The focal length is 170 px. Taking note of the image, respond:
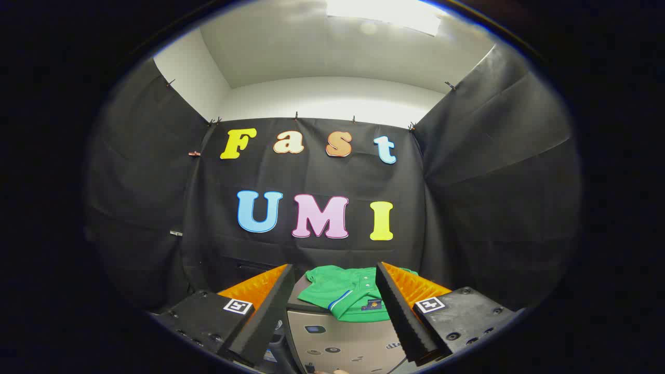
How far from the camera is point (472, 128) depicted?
63.0cm

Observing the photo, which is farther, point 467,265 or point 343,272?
point 467,265

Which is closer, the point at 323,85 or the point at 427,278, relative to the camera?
the point at 427,278

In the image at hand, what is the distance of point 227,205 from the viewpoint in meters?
0.98

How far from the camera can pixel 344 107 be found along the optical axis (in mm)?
1479

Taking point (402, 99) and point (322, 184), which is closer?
point (322, 184)

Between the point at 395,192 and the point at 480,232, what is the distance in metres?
0.67

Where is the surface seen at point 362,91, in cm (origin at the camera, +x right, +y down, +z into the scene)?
(30.0, -136.3, 162.2)

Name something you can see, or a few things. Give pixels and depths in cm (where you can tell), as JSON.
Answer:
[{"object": "green polo shirt", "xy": [346, 296], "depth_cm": 32.4}, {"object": "washing machine", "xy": [343, 337]}]

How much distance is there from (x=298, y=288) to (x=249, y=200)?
0.84m

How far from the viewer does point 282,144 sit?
1193 mm

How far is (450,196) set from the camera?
866mm

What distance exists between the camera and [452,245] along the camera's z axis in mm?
800

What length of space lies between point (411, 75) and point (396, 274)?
2.57 meters

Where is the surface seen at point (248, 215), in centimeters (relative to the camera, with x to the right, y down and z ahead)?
(-57.2, 16.0, 98.4)

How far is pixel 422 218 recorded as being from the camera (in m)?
1.08

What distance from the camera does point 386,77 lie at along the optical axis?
66.15 inches

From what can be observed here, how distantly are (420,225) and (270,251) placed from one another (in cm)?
99.9
